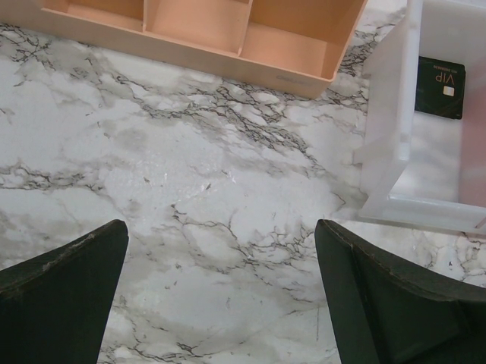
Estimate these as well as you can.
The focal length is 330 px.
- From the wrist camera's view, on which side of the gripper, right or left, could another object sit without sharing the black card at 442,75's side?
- Left.
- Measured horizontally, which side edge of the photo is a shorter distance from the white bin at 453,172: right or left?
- Right.
